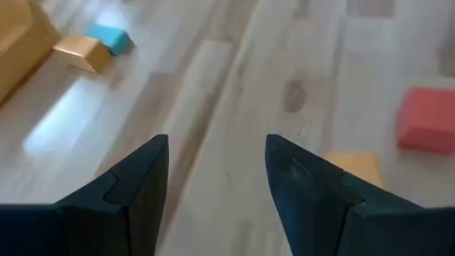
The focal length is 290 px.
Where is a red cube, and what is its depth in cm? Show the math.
Pixel: (435, 118)
Edges: (432, 153), (435, 88)
Size in pixels = sqrt((435 - 432)^2 + (153 - 88)^2) = 65 px
True size ≈ 4.2 cm
Depth = focal length * true size / size in pixels = 290 * 4.2 / 65 = 18.7 cm
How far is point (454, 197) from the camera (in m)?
0.173
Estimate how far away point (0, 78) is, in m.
0.346
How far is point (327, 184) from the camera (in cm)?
6.8
